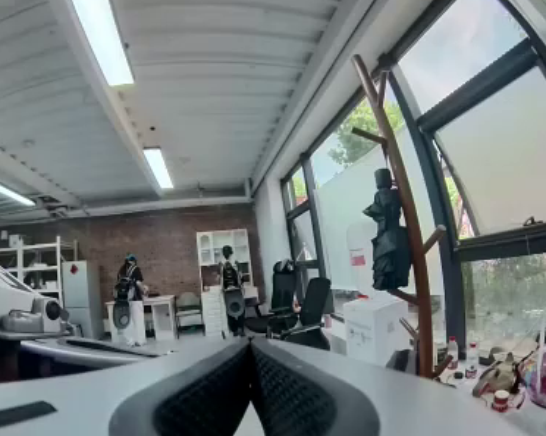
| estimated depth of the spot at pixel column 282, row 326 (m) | 2.21 |
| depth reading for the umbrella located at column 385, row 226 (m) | 0.47 |
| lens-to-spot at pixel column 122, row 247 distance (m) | 3.65 |
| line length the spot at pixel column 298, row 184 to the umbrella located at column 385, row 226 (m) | 2.94 |
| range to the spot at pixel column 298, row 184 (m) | 3.35 |
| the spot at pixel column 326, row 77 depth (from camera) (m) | 1.78 |
